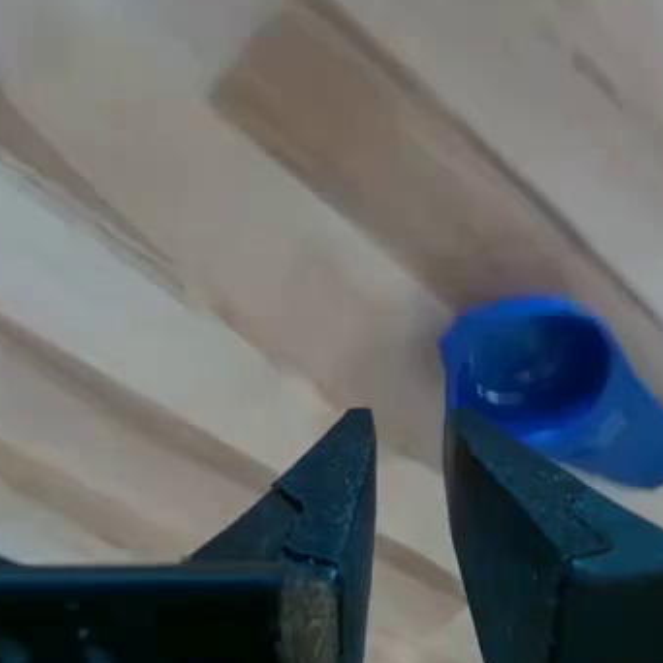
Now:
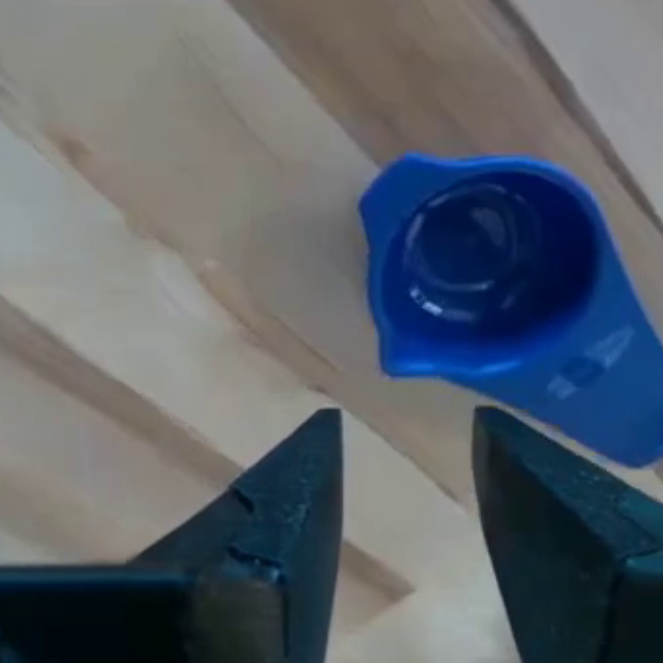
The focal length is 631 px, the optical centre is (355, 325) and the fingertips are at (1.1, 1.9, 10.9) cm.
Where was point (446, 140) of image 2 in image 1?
[498, 285]
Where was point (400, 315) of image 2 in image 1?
[471, 410]
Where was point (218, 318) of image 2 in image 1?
[331, 414]
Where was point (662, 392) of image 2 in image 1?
out of view
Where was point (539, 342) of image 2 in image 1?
[573, 415]
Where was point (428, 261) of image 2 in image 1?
[487, 369]
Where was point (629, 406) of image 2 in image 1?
[643, 448]
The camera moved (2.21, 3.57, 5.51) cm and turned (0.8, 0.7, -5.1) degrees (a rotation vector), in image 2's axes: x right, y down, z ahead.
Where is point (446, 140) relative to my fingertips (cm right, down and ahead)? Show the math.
Match in image 1: (498, 285)
Lens distortion: small
Without the rotation = (498, 285) rotated by (-0.8, -0.7, 5.1) degrees = (492, 306)
Parallax in y = 306 − 140 = 166 px
Pixels from centre = 306 − 325 = -19 px
Depth = (focal length × move down − pixels from centre × move ahead) / parallax = (631 × 3.57 − (-19) × 5.51) / 166 = (2252.67 − (-104.69)) / 166 = 2357.36 / 166 = 14.2 cm
Right of the camera = (x − centre x) × depth / focal length = (446 − 355) × 14.2 / 631 = 2.0 cm
Down from the camera = (y − centre y) × depth / focal length = (140 − 325) × 14.2 / 631 = -4.2 cm
From the fingertips = (right, down, depth) − fingertips = (2.0, -4.2, 14.2) − (1.1, 1.9, 10.9) = (0.9, -6.1, 3.3) cm
Between the fingers? no
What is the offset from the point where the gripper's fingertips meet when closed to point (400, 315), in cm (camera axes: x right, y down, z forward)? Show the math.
Match in image 1: (471, 410)
Lens distortion: small
Without the rotation = (471, 410) rotated by (-0.8, -0.7, 5.1) degrees = (455, 428)
Parallax in y = 428 − 315 = 113 px
Pixels from centre = 428 − 325 = 103 px
Depth = (focal length × move down − pixels from centre × move ahead) / parallax = (631 × 3.57 − 103 × 5.51) / 113 = (2252.67 − 567.53) / 113 = 1685.14 / 113 = 14.9 cm
Right of the camera = (x − centre x) × depth / focal length = (400 − 355) × 14.9 / 631 = 1.1 cm
Down from the camera = (y − centre y) × depth / focal length = (315 − 325) × 14.9 / 631 = -0.2 cm
From the fingertips = (right, down, depth) − fingertips = (1.1, -0.2, 14.9) − (1.1, 1.9, 10.9) = (0.0, -2.1, 4.0) cm
Between the fingers? no
